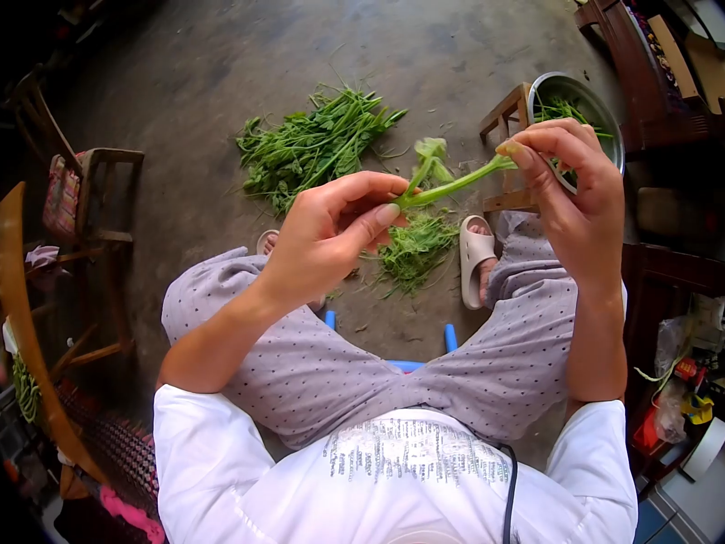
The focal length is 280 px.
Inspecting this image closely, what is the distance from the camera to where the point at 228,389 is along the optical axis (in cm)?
32.6

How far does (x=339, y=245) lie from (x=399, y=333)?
2.098ft

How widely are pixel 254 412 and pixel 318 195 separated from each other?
33.6 centimetres

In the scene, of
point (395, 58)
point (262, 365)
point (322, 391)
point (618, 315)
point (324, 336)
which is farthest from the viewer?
point (395, 58)

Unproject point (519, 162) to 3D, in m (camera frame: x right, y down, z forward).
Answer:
(0.097, -0.069, 0.145)

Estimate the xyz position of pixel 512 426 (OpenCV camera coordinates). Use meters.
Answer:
(0.227, 0.240, 0.336)

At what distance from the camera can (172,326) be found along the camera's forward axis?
0.29m

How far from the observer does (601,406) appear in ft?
0.66

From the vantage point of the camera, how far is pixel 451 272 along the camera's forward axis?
0.76 metres

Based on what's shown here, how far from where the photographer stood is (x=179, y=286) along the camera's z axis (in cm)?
30.9

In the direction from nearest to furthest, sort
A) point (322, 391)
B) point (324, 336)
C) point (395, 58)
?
point (322, 391) < point (324, 336) < point (395, 58)

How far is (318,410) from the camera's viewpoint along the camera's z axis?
38.6cm

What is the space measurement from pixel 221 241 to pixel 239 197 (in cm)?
13.7

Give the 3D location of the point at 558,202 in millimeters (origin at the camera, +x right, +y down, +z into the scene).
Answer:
(118, -43, 136)

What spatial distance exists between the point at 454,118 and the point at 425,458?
0.80 meters

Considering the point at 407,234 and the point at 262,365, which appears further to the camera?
the point at 407,234

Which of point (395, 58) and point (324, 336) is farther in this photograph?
point (395, 58)

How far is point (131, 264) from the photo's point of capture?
30.03 inches

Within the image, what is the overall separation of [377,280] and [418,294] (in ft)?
0.40

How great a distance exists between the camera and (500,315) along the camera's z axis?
0.41 metres

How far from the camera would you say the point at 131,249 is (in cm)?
76.0

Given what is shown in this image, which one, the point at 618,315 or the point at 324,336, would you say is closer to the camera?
the point at 618,315

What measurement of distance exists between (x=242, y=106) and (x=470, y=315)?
0.93m
